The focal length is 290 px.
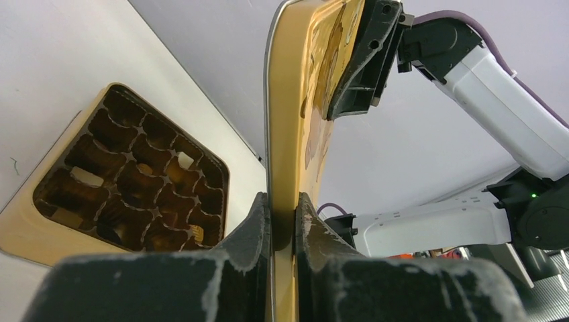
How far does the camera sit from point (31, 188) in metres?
0.193

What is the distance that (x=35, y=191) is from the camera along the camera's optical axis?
19.6 centimetres

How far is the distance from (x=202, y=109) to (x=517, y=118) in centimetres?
48.0

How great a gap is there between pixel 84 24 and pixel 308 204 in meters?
0.447

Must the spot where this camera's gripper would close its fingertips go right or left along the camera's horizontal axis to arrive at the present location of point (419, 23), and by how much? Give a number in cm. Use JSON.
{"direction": "right", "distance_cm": 14.4}

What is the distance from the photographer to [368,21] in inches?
10.06

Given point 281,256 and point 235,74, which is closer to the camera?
point 281,256

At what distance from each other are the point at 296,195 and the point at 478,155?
0.730 metres

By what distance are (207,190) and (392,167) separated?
512 millimetres

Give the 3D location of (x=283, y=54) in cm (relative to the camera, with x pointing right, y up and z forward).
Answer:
(-0.2, 3.5, 9.4)

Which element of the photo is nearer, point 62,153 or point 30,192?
point 30,192

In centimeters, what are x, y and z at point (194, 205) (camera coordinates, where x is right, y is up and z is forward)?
(-10.4, -4.8, 32.1)

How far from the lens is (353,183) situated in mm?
760

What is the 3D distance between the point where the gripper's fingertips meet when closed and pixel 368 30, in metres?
0.180

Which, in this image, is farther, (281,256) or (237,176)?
(237,176)

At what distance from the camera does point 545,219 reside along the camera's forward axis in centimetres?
33.6

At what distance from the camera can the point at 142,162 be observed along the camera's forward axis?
12.08 inches

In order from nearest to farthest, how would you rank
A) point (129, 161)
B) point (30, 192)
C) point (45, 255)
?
point (30, 192), point (45, 255), point (129, 161)

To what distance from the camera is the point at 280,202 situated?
11.5cm

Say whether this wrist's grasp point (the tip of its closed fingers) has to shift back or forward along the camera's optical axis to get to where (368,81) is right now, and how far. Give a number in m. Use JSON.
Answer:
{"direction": "forward", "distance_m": 0.130}

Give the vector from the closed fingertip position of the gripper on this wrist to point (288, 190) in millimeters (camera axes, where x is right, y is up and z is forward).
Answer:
(2, 7, -37)

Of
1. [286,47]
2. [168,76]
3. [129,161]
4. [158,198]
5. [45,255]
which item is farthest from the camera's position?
[168,76]

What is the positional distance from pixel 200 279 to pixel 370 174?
2.441 feet

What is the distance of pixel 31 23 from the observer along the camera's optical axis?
0.324 meters

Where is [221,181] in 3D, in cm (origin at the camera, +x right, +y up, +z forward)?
(-9.0, -2.6, 38.7)

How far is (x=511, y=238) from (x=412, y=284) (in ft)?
1.414

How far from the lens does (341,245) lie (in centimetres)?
8.2
